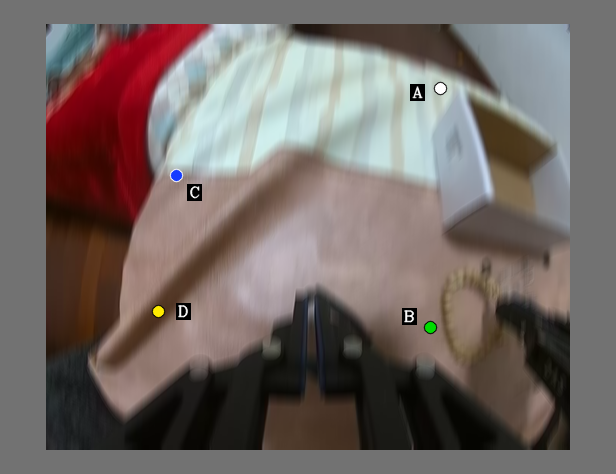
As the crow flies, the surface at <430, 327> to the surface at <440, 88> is 30.3 cm.
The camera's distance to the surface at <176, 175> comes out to 19.5 cm.
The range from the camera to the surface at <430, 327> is 16.5 cm.
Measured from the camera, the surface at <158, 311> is 15.2 cm away.
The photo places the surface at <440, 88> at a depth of 23.8 cm.
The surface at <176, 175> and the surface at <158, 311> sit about 12.7 cm from each other.
